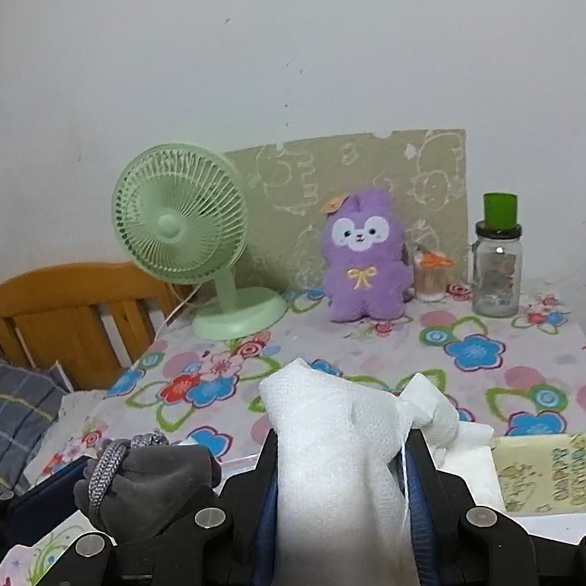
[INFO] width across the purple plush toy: 12.5cm
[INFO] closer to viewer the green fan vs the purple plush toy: The green fan
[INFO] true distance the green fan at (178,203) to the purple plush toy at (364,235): 28.9cm
